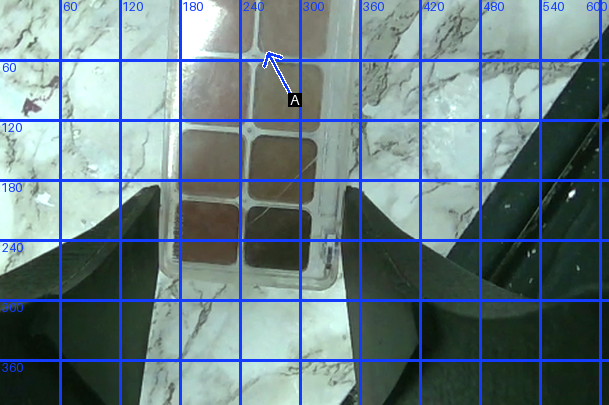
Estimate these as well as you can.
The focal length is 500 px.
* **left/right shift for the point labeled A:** 0.5 centimetres right
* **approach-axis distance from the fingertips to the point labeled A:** 2.7 centimetres
